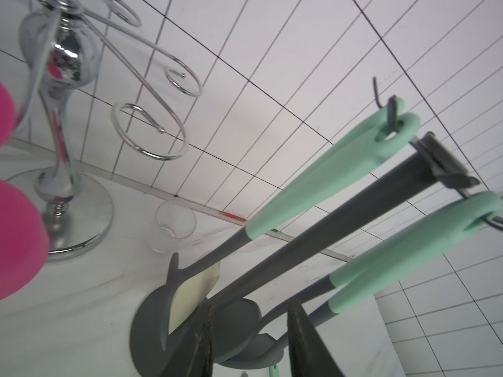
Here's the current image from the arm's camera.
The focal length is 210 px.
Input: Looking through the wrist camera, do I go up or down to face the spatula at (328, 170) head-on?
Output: up
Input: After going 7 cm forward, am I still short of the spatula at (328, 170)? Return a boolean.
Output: false
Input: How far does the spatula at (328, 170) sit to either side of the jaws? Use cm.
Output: right 4.5
